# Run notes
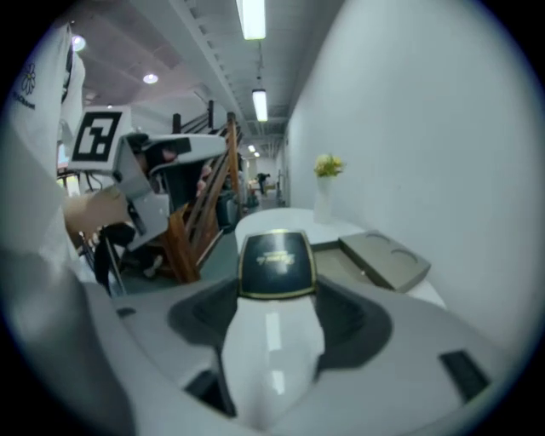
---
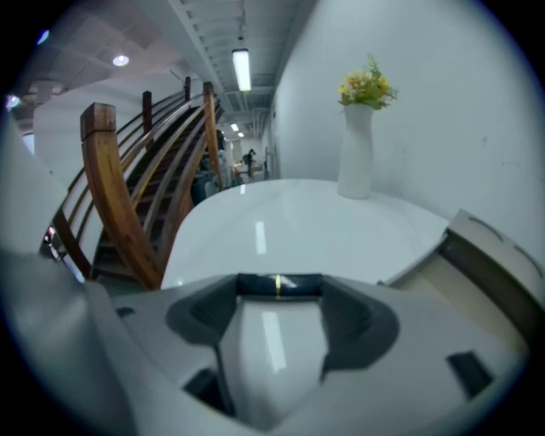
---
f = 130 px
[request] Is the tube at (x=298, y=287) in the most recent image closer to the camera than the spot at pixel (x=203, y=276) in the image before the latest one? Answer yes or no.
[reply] yes
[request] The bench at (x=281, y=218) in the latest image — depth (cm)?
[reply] 25 cm
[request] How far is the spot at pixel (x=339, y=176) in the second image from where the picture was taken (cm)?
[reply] 34 cm
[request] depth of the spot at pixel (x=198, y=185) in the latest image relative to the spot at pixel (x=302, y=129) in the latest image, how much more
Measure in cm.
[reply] 48 cm
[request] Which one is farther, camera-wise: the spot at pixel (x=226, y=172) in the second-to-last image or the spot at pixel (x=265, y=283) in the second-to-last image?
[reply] the spot at pixel (x=226, y=172) in the second-to-last image
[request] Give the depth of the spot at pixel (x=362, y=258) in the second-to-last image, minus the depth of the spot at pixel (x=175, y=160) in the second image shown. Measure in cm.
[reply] -73 cm
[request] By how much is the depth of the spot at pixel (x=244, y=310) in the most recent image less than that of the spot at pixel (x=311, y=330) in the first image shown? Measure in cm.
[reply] 9 cm
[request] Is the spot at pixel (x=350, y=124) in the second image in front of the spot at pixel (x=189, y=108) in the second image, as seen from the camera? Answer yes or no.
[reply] yes
